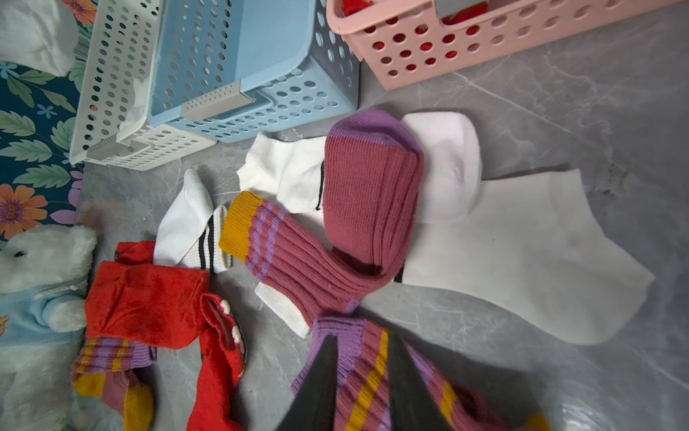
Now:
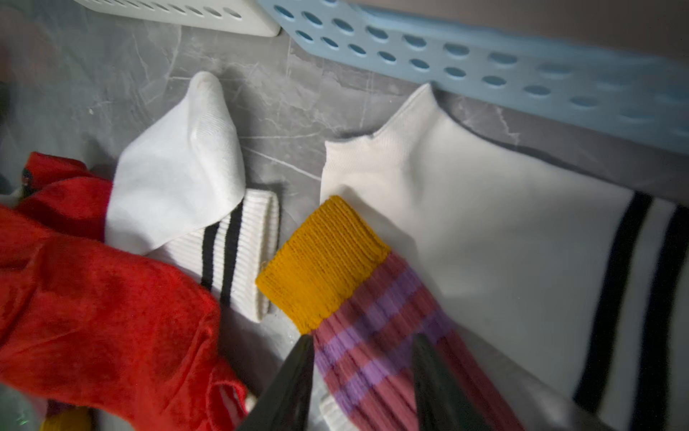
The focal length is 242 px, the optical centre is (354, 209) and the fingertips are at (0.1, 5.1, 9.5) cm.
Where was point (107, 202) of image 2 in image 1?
[154, 248]
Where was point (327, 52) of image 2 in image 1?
[231, 139]
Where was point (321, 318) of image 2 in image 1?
[248, 247]
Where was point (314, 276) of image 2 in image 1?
[238, 225]
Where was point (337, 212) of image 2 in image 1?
[243, 196]
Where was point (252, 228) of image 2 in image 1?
[217, 227]
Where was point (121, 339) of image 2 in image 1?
[164, 311]
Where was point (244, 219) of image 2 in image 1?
[214, 226]
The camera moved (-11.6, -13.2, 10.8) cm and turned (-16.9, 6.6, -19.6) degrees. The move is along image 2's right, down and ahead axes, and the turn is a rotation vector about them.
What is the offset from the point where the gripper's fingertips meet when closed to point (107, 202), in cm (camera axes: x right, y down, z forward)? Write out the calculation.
Same point in image 1: (154, 248)
Lens distortion: small
Corrected for the turn = (154, 248) rotated by (16.9, -6.6, 19.6) degrees = (104, 92)
Parallax in y = 92 - 202 = -110 px
Pixels from centre = 92 - 209 = -117 px
Depth = (focal length × move down - pixels from centre × move ahead) / parallax = (242 × (-13.2) - (-117) × 10.8) / (-110) = (-3194.4 - (-1263.6)) / (-110) = -1930.8 / (-110) = 17.6 cm
Right of the camera = (x - centre x) × depth / focal length = (107 - 354) × 17.6 / 242 = -18.0 cm
Down from the camera = (y - centre y) × depth / focal length = (202 - 209) × 17.6 / 242 = -0.5 cm
Offset = (right, down, depth) - fingertips = (-18.0, -0.5, 17.6) - (0.1, 5.1, 9.5) = (-18.1, -5.6, 8.1) cm
Between the fingers? no
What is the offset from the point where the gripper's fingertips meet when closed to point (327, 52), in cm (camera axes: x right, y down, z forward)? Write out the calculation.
Same point in image 1: (231, 139)
Lens distortion: small
Corrected for the turn = (231, 139) rotated by (16.9, -6.6, 19.6) degrees = (221, -12)
Parallax in x = 221 - 327 = -106 px
Pixels from centre = 221 - 354 = -133 px
Depth = (focal length × move right - pixels from centre × move ahead) / parallax = (242 × (-11.6) - (-133) × 10.8) / (-106) = (-2807.2 - (-1436.4)) / (-106) = -1370.8 / (-106) = 12.9 cm
Right of the camera ≈ -1.5 cm
Down from the camera ≈ -7.8 cm
Offset = (right, down, depth) - fingertips = (-1.5, -7.8, 12.9) - (0.1, 5.1, 9.5) = (-1.6, -12.9, 3.4) cm
Between the fingers? no
